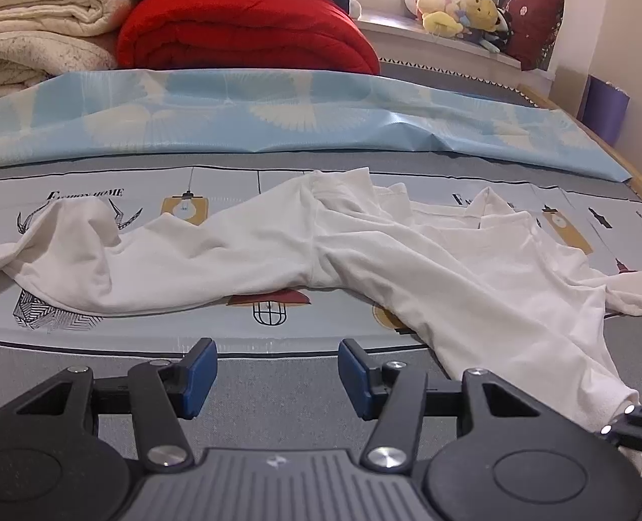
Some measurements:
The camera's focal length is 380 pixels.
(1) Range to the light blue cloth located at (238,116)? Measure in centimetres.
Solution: 61.0
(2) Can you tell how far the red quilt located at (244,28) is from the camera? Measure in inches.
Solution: 24.3
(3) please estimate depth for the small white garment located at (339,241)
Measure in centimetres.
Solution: 40.9
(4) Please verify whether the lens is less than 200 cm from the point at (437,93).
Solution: Yes
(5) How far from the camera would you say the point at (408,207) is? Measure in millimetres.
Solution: 514
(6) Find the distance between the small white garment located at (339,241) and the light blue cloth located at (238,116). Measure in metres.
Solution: 0.347
